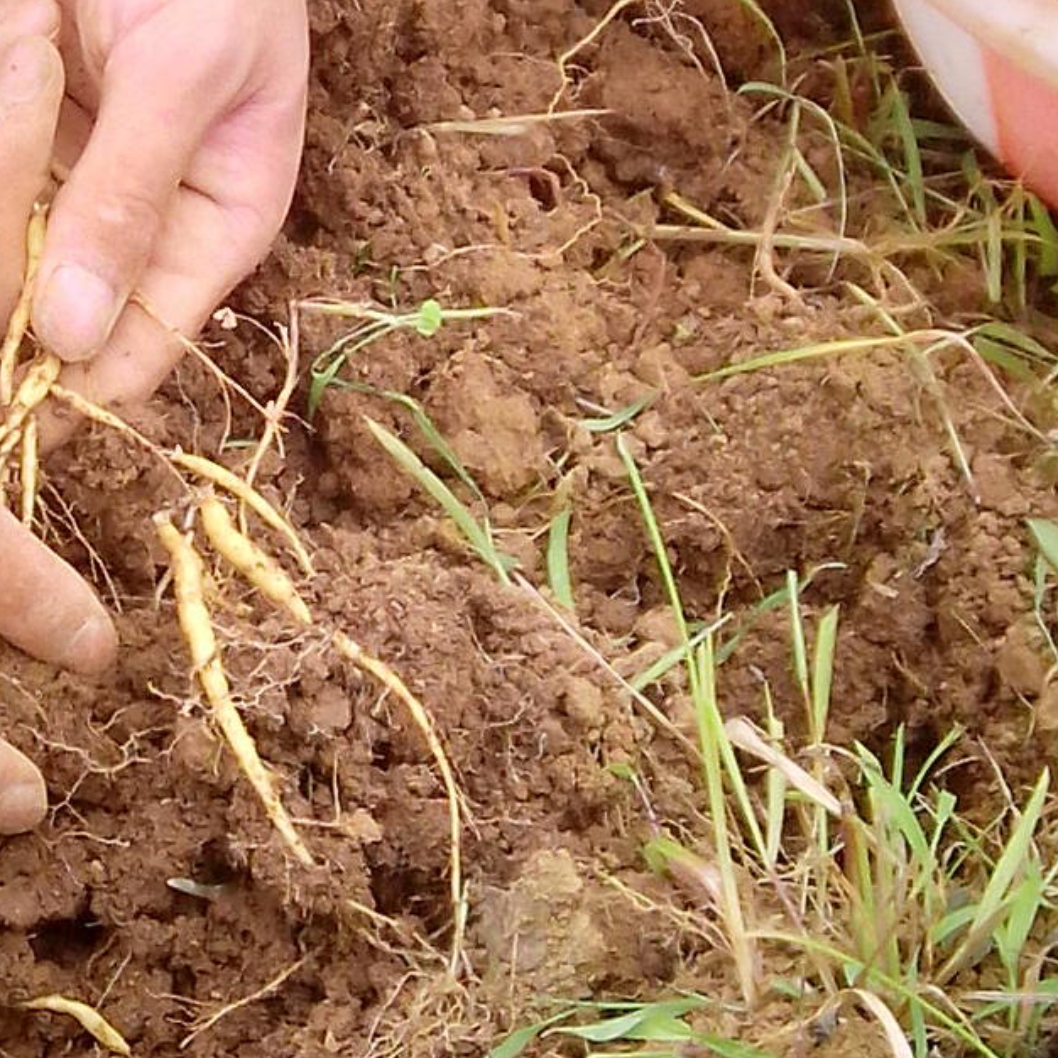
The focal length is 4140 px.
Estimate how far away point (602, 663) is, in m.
0.769
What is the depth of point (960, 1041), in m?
0.742
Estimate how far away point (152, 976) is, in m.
0.726
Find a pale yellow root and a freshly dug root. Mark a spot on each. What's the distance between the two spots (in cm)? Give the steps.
Pale yellow root: pixel (362, 663), depth ≈ 74.1 cm
Freshly dug root: pixel (200, 577), depth ≈ 75.0 cm
Difference across the image ≈ 3.2 cm
Depth difference = 75.0 − 74.1 = 0.9 cm
Total distance = √(difference across the image² + depth difference²) = √(3.2² + 0.9²) = 3.3 cm
